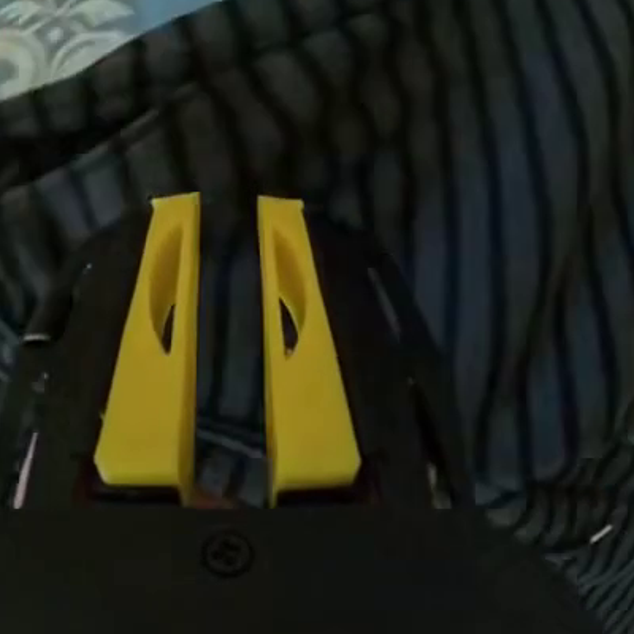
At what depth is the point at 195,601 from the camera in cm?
5.0

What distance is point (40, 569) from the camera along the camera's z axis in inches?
1.87

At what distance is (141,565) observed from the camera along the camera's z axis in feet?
0.168

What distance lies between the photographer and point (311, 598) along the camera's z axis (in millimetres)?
52

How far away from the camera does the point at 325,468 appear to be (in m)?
0.072

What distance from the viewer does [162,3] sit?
0.252m

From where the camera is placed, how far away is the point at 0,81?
10.42 inches

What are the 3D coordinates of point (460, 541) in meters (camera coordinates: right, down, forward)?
(0.021, 0.032, 0.060)

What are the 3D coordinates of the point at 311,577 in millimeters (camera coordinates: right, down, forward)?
(1, 34, 54)

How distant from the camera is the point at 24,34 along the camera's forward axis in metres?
0.255

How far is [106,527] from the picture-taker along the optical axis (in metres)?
0.053

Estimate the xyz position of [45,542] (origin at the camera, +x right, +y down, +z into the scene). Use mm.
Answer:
(-34, 33, 50)
